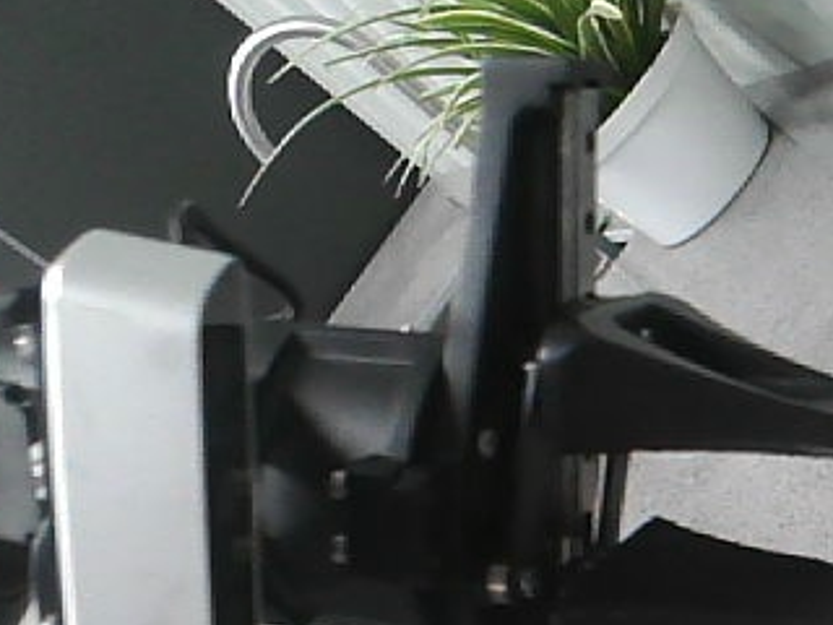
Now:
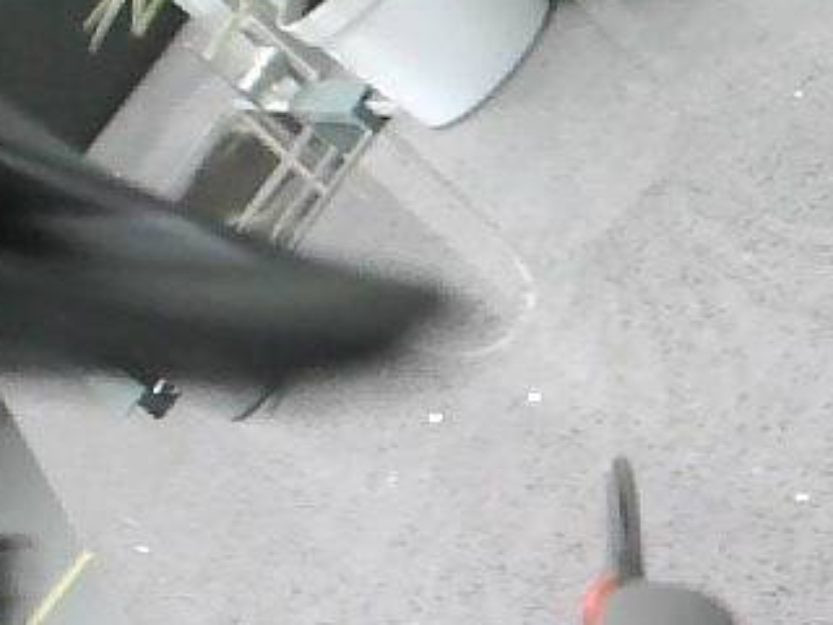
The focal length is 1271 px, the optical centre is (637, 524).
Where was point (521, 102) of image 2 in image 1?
[748, 218]
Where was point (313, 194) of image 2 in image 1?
hidden
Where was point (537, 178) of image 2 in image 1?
[767, 278]
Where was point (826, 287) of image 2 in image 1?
out of view
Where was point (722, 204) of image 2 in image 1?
out of view
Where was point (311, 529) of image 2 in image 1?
hidden
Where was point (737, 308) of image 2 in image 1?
out of view
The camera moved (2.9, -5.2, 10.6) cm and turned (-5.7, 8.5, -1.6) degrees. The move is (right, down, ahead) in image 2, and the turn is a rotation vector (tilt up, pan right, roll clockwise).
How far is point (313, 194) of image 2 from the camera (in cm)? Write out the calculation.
Match in image 1: hidden, so can't triangulate
Estimated depth ≈ 115.5 cm
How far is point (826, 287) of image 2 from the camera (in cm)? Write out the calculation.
Match in image 1: out of view, so can't triangulate
Estimated depth ≈ 54.4 cm
